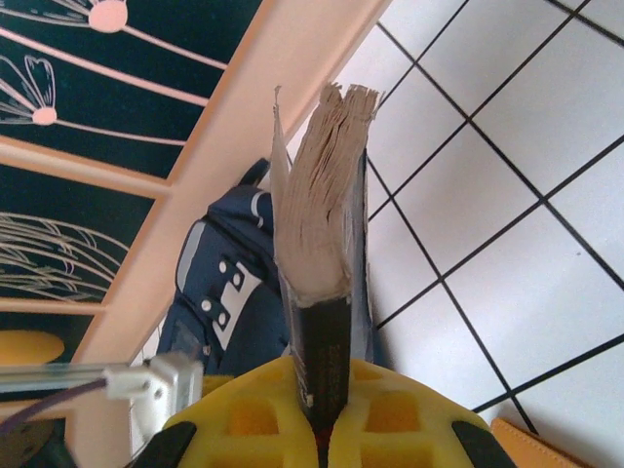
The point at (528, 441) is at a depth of 24 centimeters.
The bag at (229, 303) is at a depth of 50 centimeters.
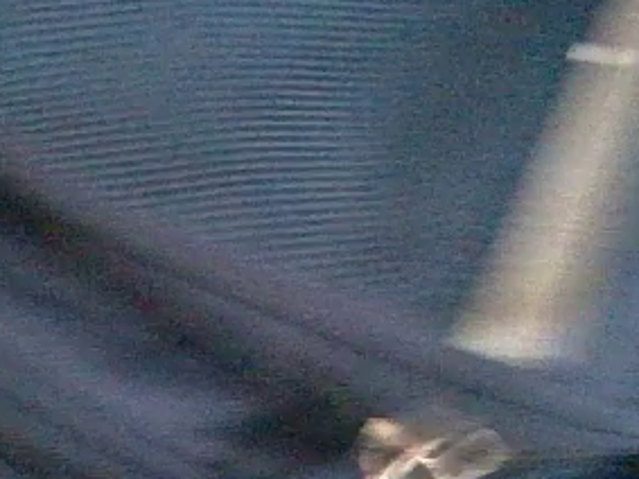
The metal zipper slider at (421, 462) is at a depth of 13 centimeters.
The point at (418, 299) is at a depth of 14 centimeters.
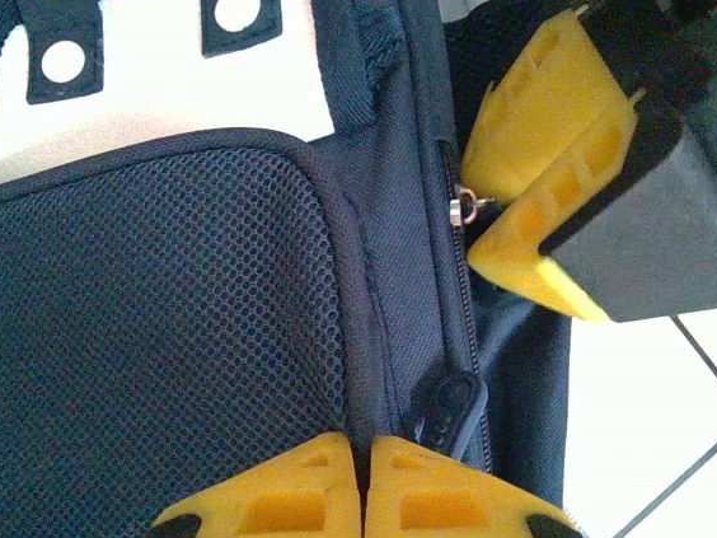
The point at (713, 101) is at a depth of 9 centimeters.
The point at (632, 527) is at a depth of 23 centimeters.
